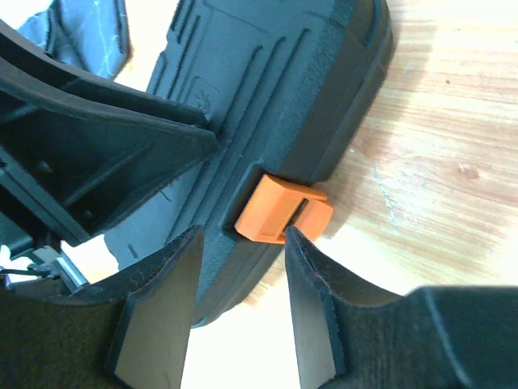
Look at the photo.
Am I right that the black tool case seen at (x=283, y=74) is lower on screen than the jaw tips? no
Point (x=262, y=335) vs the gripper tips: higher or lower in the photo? lower
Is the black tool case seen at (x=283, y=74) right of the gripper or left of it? right
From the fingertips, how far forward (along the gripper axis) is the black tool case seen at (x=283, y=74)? roughly 58 mm
